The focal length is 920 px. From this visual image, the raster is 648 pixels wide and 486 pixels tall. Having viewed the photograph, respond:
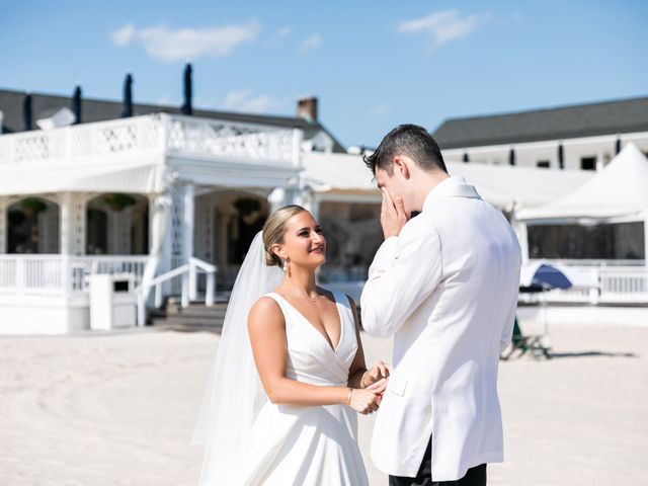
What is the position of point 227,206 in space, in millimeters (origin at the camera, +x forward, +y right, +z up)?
(24344, -2565, 980)

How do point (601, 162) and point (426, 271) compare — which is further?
point (601, 162)

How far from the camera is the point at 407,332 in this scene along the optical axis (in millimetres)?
2746

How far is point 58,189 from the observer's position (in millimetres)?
17547

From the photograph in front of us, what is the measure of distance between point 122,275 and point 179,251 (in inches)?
59.6

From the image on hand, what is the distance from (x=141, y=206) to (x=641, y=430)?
1726 centimetres

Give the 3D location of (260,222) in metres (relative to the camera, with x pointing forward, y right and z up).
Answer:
(25.22, -1.74, 0.57)

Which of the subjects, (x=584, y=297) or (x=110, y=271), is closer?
(x=110, y=271)

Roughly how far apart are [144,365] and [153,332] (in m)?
3.94

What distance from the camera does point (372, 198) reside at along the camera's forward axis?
77.7 feet

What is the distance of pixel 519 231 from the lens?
87.3 ft

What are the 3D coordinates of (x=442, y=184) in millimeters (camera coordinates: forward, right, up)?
(2793, 362, 177)

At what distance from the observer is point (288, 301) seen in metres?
3.53

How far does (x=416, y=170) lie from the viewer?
2.81 metres

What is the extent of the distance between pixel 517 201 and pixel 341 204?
4.88 metres

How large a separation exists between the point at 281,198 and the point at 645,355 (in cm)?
879

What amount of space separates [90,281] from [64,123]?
1547 centimetres

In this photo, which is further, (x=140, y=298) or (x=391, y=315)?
(x=140, y=298)

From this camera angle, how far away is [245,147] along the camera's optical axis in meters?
20.6

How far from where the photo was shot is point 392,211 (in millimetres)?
2883

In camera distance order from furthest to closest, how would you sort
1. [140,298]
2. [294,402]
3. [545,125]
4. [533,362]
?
[545,125] → [140,298] → [533,362] → [294,402]

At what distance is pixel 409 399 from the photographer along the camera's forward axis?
269 centimetres

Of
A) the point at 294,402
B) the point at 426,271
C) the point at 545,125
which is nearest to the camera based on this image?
the point at 426,271
